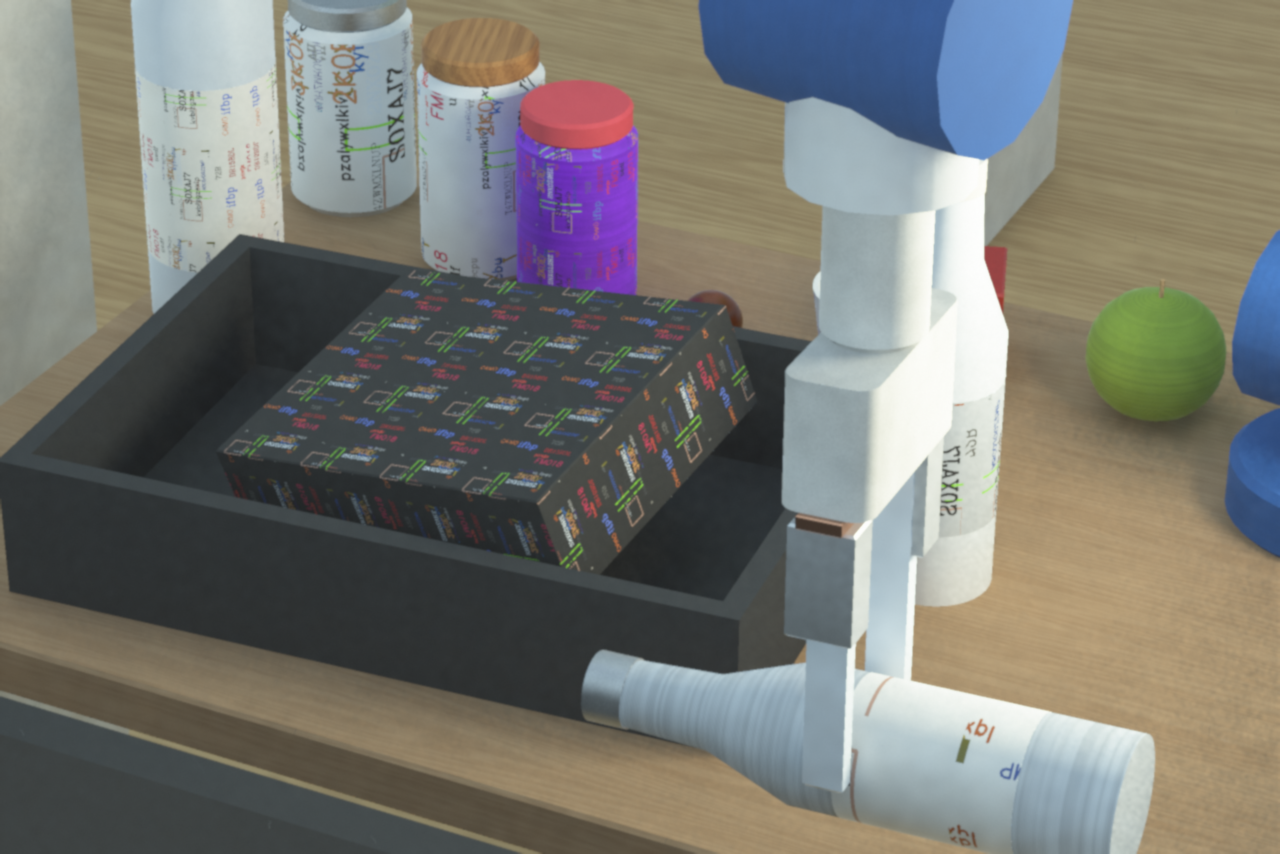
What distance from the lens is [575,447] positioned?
164.1 cm

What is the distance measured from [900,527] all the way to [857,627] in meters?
0.075

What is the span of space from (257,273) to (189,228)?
57 mm

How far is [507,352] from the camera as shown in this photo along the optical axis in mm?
1732

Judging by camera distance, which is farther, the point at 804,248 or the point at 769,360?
the point at 804,248

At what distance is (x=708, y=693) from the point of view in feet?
4.695

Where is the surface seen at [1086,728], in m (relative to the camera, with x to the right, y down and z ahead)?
(0.175, 0.118, 1.377)

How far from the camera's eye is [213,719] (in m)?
1.654

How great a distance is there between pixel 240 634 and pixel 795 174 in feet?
1.658

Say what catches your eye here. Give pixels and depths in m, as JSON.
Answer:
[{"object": "box", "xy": [500, 416], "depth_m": 1.684}]

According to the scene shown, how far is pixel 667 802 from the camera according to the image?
158.8 cm

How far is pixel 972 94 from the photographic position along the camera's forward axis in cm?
125.0

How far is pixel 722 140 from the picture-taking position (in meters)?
3.683

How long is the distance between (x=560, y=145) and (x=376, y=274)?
0.416ft

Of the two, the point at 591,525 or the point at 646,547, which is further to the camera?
the point at 646,547

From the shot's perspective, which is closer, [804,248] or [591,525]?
[591,525]

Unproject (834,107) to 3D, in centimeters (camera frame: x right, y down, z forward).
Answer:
(7.0, -11.5, 127.0)

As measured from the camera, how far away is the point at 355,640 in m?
1.668
